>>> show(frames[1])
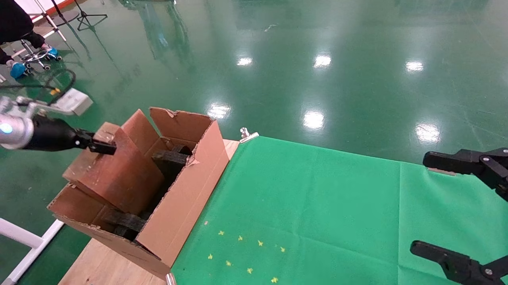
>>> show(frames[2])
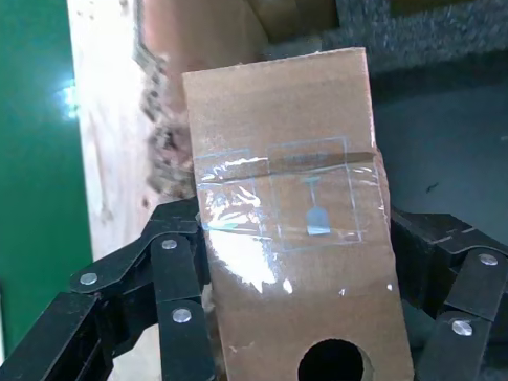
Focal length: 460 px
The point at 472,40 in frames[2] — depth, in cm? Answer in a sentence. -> I'd say 31.8 centimeters.
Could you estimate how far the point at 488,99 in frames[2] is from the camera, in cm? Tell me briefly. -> 44.2 centimeters, roughly.
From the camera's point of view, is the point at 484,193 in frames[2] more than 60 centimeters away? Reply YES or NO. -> NO
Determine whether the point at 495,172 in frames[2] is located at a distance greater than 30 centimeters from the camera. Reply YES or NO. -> YES
